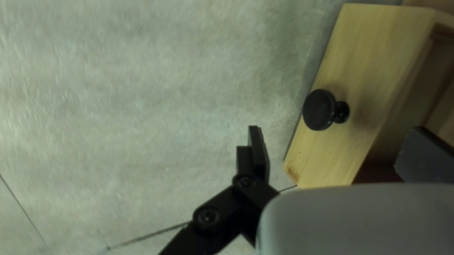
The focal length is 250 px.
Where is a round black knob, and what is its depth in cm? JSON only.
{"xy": [319, 109], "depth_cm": 18.3}
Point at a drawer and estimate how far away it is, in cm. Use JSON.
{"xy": [360, 61], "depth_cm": 18.0}
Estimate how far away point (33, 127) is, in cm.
16.5
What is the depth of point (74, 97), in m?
0.17
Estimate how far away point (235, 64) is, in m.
0.20
